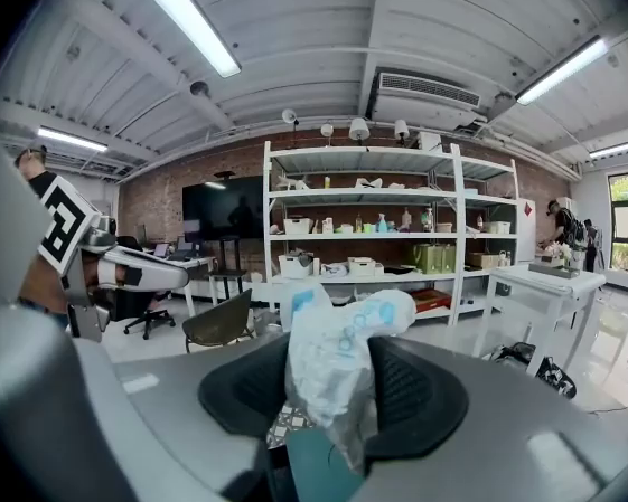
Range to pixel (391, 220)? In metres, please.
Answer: 1.969 m, roughly.
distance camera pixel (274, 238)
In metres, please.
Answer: The camera is 1.597 m from pixel (274, 238).
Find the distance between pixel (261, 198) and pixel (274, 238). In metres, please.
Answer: About 0.520 m.
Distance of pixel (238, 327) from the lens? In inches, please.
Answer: Depth: 41.2 in.
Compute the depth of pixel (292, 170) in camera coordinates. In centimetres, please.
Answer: I'd estimate 197.9 cm.
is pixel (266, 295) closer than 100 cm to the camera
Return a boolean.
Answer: false
